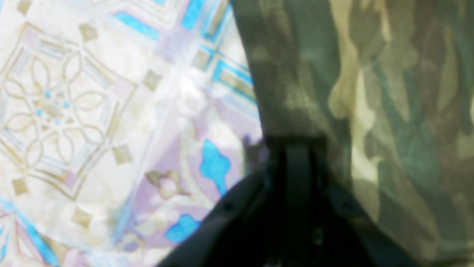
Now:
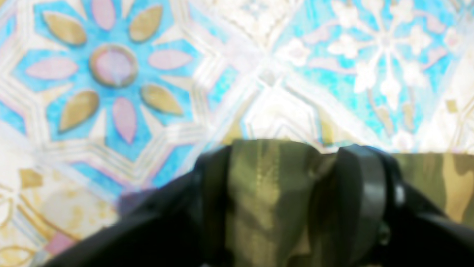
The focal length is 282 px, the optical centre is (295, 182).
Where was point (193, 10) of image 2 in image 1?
out of view
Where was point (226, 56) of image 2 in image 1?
out of view
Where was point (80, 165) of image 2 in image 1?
[120, 12]
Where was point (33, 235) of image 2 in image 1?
[99, 79]
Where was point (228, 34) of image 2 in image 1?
out of view
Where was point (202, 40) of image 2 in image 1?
out of view
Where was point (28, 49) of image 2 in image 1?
out of view
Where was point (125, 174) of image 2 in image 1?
[157, 16]
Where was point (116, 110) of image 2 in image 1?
out of view
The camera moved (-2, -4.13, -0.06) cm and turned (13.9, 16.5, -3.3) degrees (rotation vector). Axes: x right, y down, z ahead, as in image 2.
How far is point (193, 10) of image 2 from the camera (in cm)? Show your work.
Same point in image 1: out of view, so can't triangulate
Estimated depth ~ 11.9 cm
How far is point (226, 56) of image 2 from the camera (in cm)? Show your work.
Same point in image 1: out of view, so can't triangulate
Estimated depth ~ 12.1 cm
